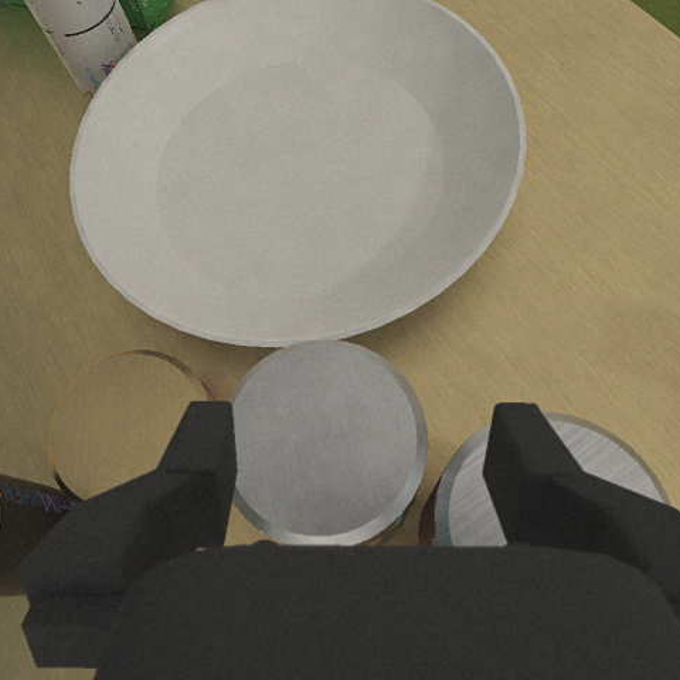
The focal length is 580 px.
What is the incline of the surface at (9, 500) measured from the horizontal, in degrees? 90°.
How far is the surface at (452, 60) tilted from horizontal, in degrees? 38°.
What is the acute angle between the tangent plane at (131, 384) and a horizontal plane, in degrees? 0°.
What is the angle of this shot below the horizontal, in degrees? 68°.
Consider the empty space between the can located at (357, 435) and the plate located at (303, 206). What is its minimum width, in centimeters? 2.7 centimetres.
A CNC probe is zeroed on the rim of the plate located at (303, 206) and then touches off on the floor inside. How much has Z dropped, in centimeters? 3.1 centimetres.
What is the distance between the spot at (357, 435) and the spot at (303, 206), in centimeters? 20.2 centimetres.
